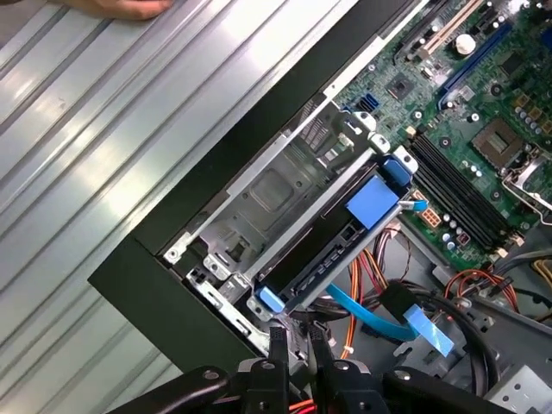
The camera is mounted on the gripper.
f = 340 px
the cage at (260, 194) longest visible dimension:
13.1 cm
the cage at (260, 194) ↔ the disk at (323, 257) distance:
16.3 cm
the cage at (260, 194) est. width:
5.4 cm
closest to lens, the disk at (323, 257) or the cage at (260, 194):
the disk
